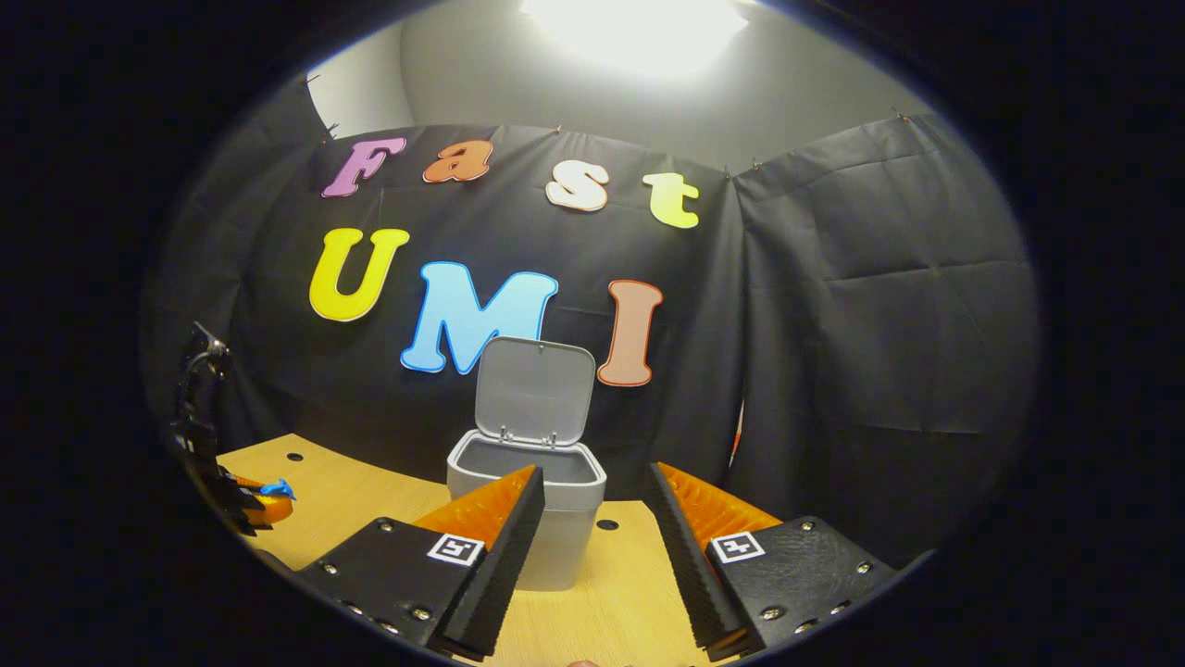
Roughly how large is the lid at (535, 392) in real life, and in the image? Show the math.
True size ≈ 19.5 cm
Edge pixels: (477, 385), (590, 399)
Size in the image = sqrt((590 - 477)^2 + (399 - 385)^2) = 114 px
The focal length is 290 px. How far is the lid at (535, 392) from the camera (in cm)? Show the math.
Depth = focal length * true size / size in the image = 290 * 19.5 / 114 = 49.6 cm
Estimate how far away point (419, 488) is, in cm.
55.9
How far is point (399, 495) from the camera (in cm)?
48.6
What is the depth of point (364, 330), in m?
0.560
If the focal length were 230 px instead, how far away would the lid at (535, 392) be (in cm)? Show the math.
Depth = focal length * true size / size in the image = 230 * 19.5 / 114 = 39.3 cm
